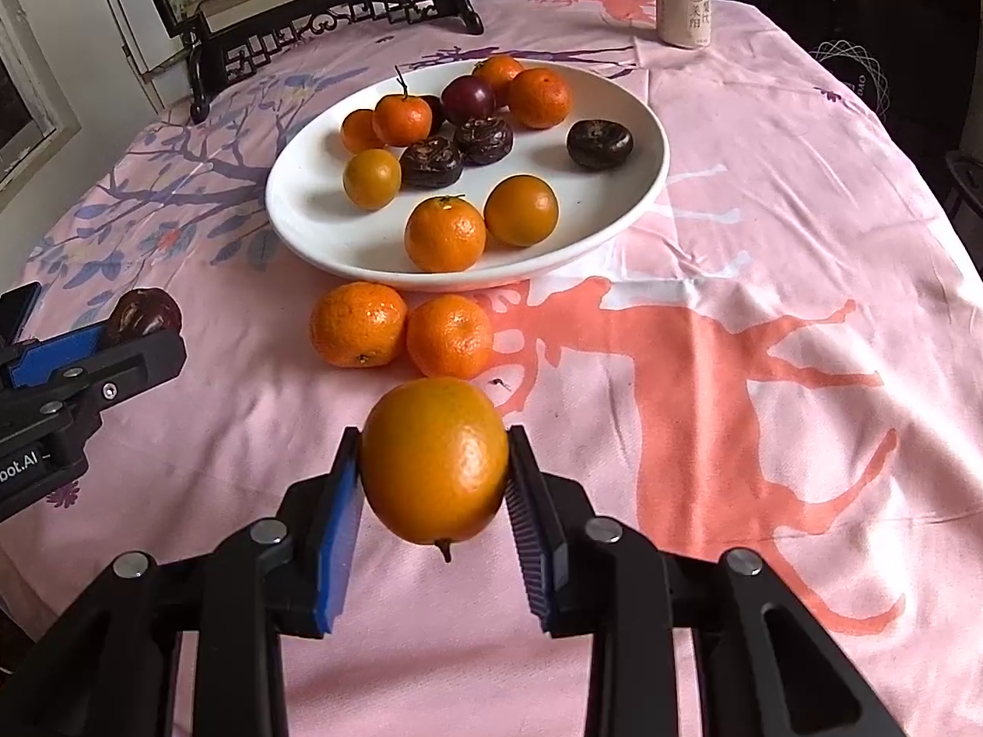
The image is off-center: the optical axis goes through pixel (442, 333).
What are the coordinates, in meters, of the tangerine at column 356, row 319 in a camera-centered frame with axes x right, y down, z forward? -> -0.034, 0.000, 0.200
